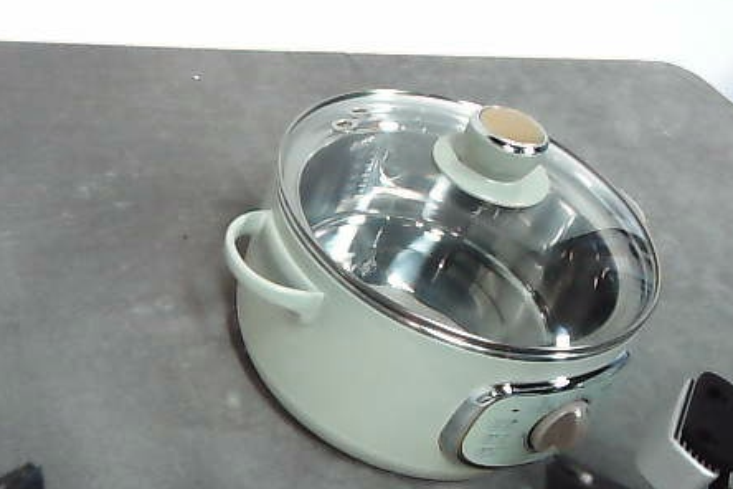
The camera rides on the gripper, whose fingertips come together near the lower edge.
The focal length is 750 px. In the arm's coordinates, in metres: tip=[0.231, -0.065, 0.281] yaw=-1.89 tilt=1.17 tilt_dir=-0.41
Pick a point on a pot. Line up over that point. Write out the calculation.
Pot: pixel (383, 372)
Going straight down, the gripper lands: below the image
Gap right in the image: about 0.085 m
Gap up in the image: about 0.193 m
Image right, in the arm's axes = (cos(yaw), sin(yaw)) = (cos(-1.89), sin(-1.89)) = (-0.314, -0.949)
Image up, in the arm's axes = (-sin(yaw), cos(yaw)) = (0.949, -0.314)
Move = gap right * image right + gap up * image up = 0.085 * (-0.314, -0.949) + 0.193 * (0.949, -0.314) = (0.156, -0.141) m
Goal = tip + move = (0.231, -0.065) + (0.156, -0.141) = (0.387, -0.206) m
Length of the move = sqrt(0.156^2 + (-0.141)^2) = 0.210 m
Lined up already (within 0.02 m)? 0.210 >= 0.02, so no
